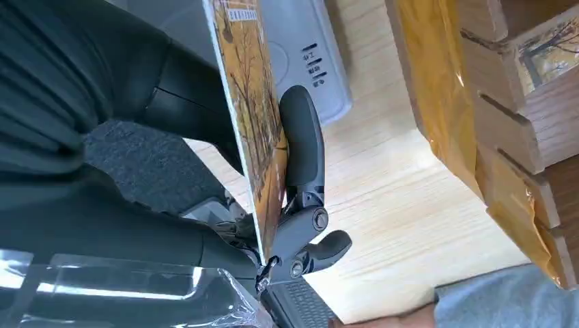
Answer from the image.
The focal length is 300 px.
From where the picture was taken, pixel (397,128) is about 8.7 inches away.
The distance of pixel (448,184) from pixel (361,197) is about 3.4 inches.
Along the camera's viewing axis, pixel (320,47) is 5.9 inches out.
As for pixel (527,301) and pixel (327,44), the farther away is pixel (527,301).
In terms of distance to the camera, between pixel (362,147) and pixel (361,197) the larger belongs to pixel (361,197).
